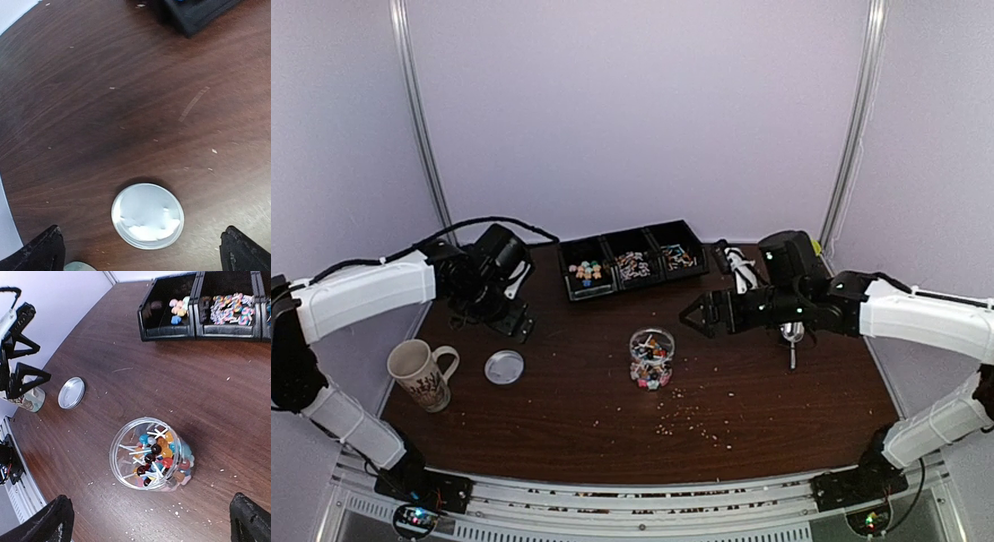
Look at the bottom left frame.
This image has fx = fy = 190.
[request] How far is the jar at pixel (150, 454) from me, looking through this camera (centimetres)? Reply in plain English.
[reply] Approximately 23.5cm.
[request] Does the direction the gripper faces take it within 3cm of the jar at pixel (150, 454)?
[reply] no
